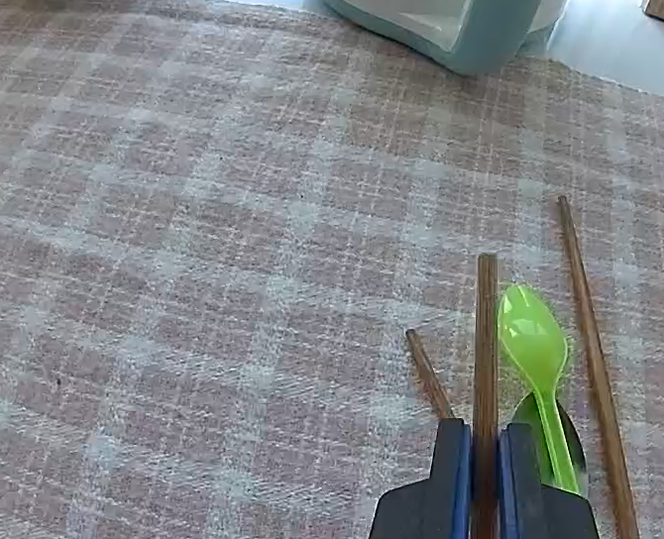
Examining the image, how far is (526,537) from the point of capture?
3.13 inches

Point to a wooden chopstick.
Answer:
(484, 354)

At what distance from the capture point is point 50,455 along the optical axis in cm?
19.9

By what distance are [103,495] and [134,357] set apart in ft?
0.17

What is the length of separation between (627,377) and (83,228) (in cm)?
23.8

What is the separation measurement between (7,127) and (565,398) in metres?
0.30

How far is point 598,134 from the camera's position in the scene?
0.30 meters

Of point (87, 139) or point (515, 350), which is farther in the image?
point (87, 139)

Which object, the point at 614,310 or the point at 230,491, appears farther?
the point at 614,310

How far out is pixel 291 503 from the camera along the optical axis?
195 mm

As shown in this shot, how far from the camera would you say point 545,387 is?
204 mm

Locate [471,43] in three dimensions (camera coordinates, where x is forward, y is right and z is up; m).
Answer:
(0.273, 0.062, 0.109)

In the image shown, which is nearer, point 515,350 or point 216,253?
point 515,350

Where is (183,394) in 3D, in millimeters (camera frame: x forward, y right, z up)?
(215, -55, -44)

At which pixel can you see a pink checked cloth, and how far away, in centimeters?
[82,255], 24.4 centimeters

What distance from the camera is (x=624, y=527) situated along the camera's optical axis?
0.18 meters

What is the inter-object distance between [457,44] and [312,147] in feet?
0.28

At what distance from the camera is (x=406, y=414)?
0.705 feet

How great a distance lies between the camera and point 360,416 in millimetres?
214
